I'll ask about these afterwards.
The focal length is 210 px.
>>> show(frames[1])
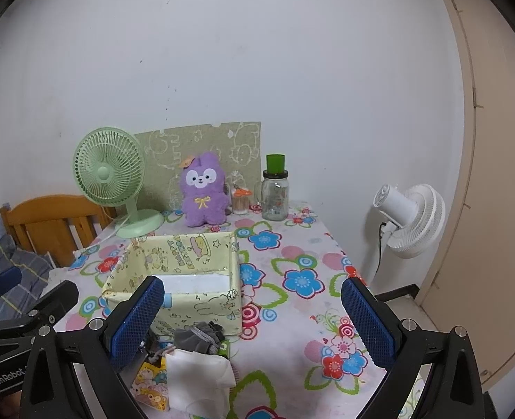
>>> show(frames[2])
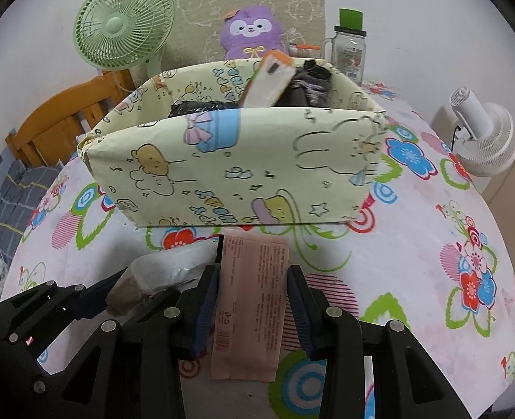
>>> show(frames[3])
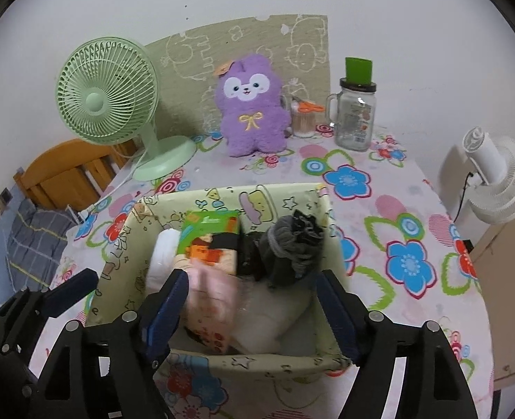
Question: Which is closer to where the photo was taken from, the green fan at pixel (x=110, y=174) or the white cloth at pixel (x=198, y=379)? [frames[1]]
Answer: The white cloth.

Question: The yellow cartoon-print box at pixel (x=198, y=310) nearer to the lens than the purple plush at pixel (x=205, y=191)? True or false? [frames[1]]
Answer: True.

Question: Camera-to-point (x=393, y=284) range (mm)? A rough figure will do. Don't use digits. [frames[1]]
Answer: One thousand fifty-nine millimetres.

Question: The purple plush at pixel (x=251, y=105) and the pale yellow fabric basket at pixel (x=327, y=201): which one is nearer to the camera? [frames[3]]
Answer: The pale yellow fabric basket.

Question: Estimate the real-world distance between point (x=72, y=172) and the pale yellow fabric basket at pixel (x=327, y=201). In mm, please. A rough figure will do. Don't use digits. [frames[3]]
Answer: Eight hundred eighty-five millimetres.

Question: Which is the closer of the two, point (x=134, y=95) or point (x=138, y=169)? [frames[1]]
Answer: Point (x=138, y=169).

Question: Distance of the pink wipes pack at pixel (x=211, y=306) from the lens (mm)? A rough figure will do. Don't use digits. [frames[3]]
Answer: One hundred fifty-one millimetres.

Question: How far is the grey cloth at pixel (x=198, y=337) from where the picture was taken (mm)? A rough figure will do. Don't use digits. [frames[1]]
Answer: Two hundred nineteen millimetres.

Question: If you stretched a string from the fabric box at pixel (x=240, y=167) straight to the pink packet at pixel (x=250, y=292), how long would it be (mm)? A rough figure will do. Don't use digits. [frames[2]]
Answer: Seventy millimetres.

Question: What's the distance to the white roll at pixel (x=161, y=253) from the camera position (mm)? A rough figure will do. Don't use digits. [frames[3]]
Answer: One hundred eighty-two millimetres.

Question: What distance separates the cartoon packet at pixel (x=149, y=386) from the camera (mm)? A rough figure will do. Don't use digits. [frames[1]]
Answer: One hundred sixty-nine millimetres.

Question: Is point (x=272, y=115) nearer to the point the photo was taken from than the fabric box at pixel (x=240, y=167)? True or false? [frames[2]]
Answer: True.

